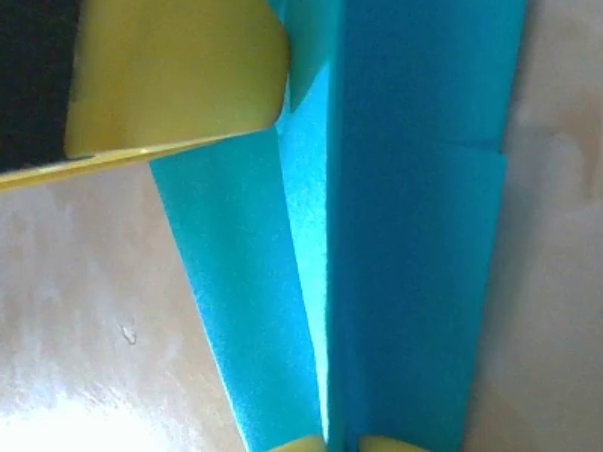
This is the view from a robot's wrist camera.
> distance from camera to the sheet seen at (420,176) (centimetres)?
8.8
> How far off is the spot at (153,398) from whoever took this picture (centimetres)?
13.8
> What depth does the camera see the spot at (398,390) at (centimetres)?
9.0
